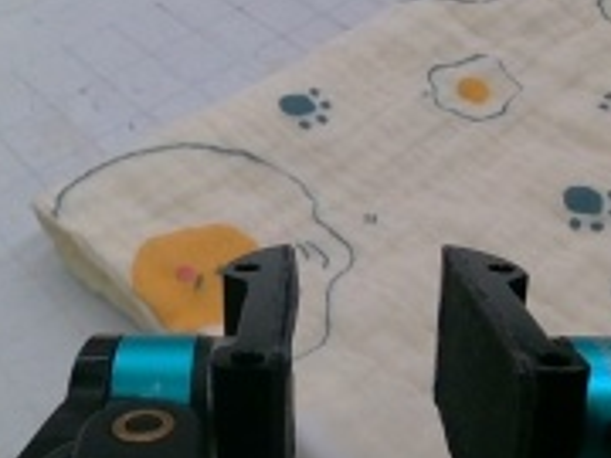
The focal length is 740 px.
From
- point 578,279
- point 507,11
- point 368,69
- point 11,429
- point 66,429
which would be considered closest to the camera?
point 66,429

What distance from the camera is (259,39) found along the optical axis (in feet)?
0.859

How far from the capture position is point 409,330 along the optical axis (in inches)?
6.79

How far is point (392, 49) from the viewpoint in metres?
0.238

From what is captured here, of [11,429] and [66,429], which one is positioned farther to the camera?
[11,429]

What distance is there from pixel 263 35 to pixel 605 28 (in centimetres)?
11.8

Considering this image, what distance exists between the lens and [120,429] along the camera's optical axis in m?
0.069

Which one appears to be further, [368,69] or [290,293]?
[368,69]

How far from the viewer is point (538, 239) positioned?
0.636 ft

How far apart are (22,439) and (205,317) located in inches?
1.93

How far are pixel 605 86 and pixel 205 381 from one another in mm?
200

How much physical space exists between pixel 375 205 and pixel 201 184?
0.047m

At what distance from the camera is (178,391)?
80 millimetres

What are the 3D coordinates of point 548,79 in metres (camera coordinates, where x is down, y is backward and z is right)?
(-0.047, -0.238, 0.077)

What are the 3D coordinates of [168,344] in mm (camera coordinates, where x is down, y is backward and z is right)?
(13, -84, -16)

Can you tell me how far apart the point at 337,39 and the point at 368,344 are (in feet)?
0.365

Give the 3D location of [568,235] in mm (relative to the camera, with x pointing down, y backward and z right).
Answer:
(2, -196, 69)

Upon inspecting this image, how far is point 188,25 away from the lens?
0.876 feet

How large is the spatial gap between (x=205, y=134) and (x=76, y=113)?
0.173ft

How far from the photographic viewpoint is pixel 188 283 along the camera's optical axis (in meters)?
0.174

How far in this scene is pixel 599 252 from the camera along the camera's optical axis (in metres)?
0.191

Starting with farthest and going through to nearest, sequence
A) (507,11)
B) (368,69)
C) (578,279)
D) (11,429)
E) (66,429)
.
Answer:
(507,11) > (368,69) > (578,279) > (11,429) > (66,429)
